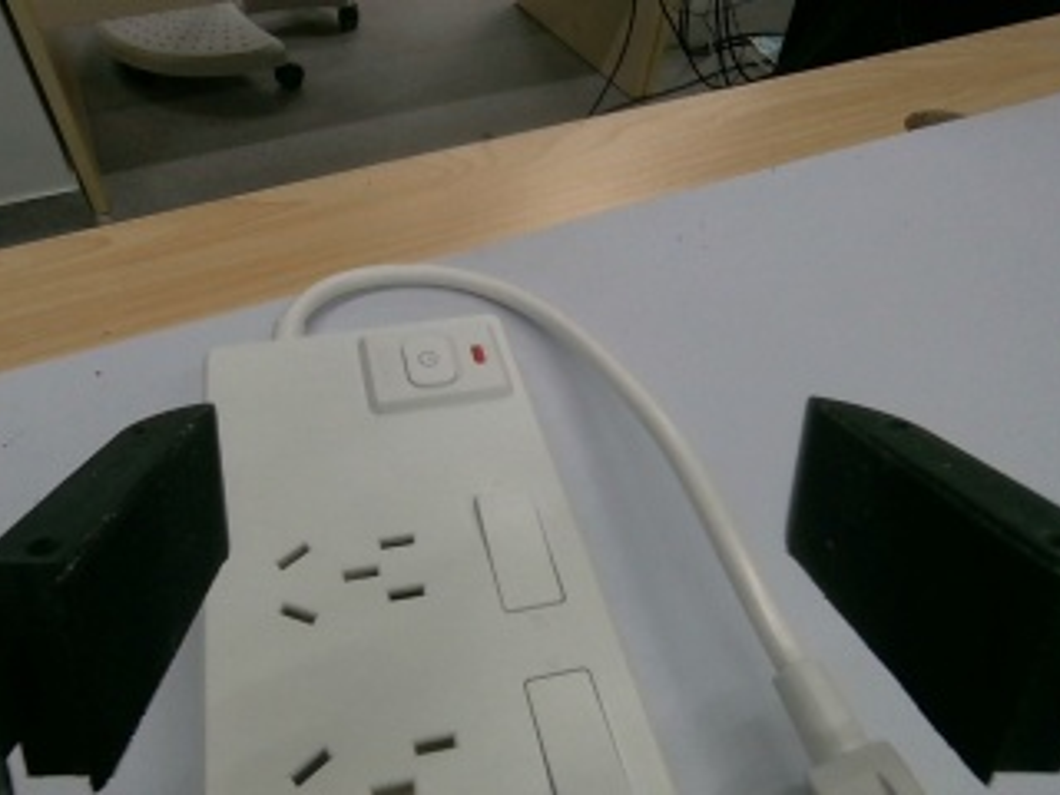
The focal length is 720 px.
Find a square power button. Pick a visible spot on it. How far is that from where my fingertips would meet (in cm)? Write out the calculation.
Where the fingertips would meet: at (492, 445), depth ≈ 11.4 cm
Square power button: at (432, 366), depth ≈ 19.6 cm
Ahead = object depth − fingertip depth = 19.6 − 11.4 = 8.2 cm
Right of the fingertips ≈ -0.9 cm
Down from the fingertips ≈ -1.6 cm
Distance = √(ahead² + right² + down²) = √(8.2² + (-0.9)² + (-1.6)²) = 8.4 cm
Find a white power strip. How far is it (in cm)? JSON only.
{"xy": [419, 670], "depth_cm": 14.5}
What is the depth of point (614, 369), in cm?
21.0
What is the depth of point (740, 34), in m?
1.694
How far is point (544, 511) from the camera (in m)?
0.170
